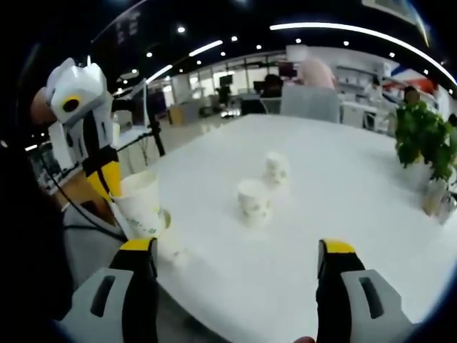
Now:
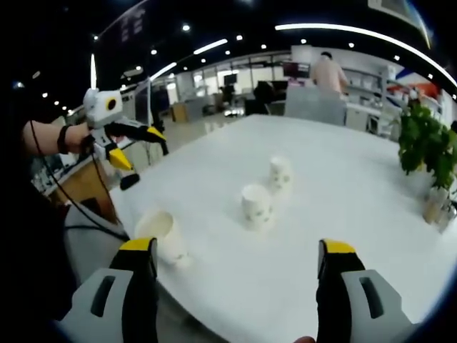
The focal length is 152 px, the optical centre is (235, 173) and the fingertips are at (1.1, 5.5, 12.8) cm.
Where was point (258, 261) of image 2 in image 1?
[256, 257]
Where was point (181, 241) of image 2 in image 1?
[178, 238]
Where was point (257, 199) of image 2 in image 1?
[254, 195]
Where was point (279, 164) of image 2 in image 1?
[276, 160]
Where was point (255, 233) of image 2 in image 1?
[252, 229]
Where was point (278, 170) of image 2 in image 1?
[274, 166]
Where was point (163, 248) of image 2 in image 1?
[161, 246]
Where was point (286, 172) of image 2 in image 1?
[283, 168]
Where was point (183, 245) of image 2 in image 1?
[180, 242]
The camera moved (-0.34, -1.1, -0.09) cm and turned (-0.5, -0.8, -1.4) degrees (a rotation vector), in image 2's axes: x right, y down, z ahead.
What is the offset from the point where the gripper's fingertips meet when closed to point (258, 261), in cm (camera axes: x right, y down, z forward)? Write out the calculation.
Match in image 1: (256, 257)
Lens distortion: too large to triangulate
Depth ≈ 23.6 cm
Right of the camera ≈ 3.9 cm
Down from the camera ≈ 15.5 cm
From the fingertips = (right, down, depth) - fingertips = (3.9, 15.5, 23.6) - (1.1, 5.5, 12.8) = (2.8, 10.0, 10.8) cm
Would closing now pinch that exact spot? no
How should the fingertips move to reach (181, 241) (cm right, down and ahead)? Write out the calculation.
Match in image 1: (178, 238)
Lens distortion: too large to triangulate
Depth ≈ 22.8 cm
Right of the camera ≈ -9.2 cm
Down from the camera ≈ 11.5 cm
From the fingertips = (right, down, depth) - fingertips = (-9.2, 11.5, 22.8) - (1.1, 5.5, 12.8) = (-10.3, 6.0, 10.0) cm
Would closing now pinch that exact spot? no
